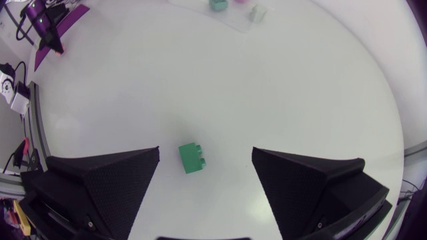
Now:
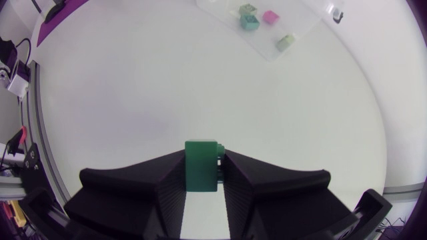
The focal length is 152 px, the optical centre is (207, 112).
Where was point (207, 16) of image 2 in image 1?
[180, 9]
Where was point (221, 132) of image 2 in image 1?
[201, 102]
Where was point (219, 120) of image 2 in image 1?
[198, 91]
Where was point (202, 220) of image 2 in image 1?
[195, 203]
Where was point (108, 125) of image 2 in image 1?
[97, 118]
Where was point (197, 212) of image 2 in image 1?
[188, 193]
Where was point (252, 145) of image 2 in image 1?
[238, 110]
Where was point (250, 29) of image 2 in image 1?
[220, 9]
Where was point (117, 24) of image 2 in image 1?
[102, 34]
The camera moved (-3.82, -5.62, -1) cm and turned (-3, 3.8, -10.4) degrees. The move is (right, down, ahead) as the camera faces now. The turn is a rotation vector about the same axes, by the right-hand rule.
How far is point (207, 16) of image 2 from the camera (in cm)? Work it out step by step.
Same point in image 1: (180, 9)
Lens distortion: too large to triangulate
Estimated depth ≈ 28.8 cm
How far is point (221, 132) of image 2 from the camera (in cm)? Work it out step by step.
Same point in image 1: (201, 102)
Lens distortion: small
Without the rotation = (201, 102) rotated by (3, -3.8, 10.4) degrees = (194, 92)
Shift in y = 92 - 132 = -40 px
Pixels from centre = 92 - 112 = -20 px
Depth = (focal length · move down - pixels from centre · move ahead) / shift = (152 · (-5.62) - (-20) · (-1)) / (-40) = (-854.24 - 20) / (-40) = -874.24 / (-40) = 21.9 cm
